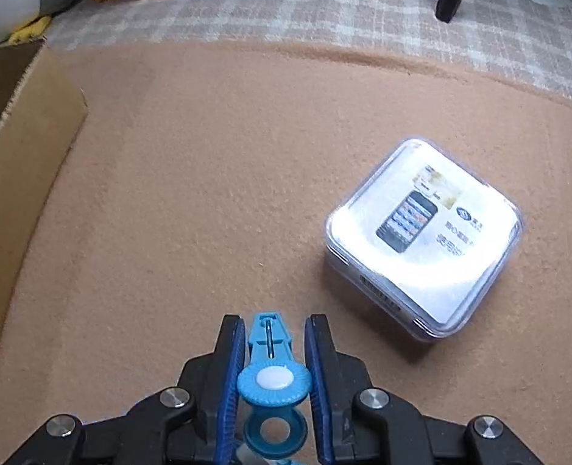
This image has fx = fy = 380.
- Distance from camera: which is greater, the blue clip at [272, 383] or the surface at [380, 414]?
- the blue clip at [272, 383]
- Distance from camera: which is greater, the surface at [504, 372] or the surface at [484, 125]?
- the surface at [484, 125]
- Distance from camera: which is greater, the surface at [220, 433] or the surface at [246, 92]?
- the surface at [246, 92]
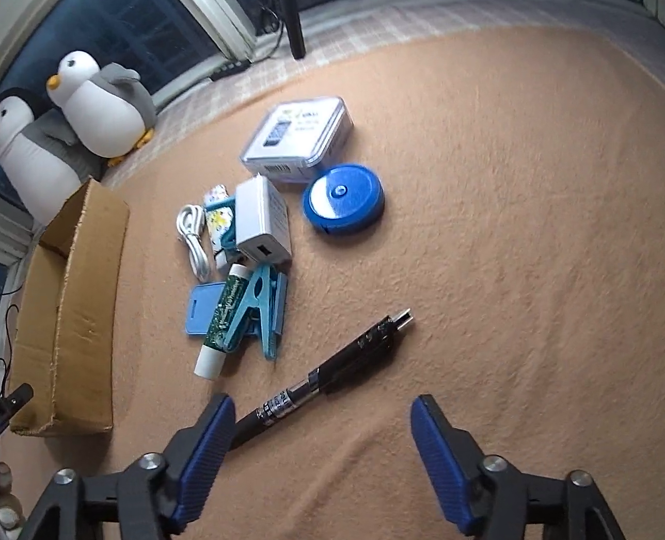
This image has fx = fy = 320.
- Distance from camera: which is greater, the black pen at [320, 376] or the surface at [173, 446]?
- the black pen at [320, 376]
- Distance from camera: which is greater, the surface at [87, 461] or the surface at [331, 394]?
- the surface at [87, 461]
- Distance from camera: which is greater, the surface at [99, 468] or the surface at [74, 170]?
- the surface at [74, 170]
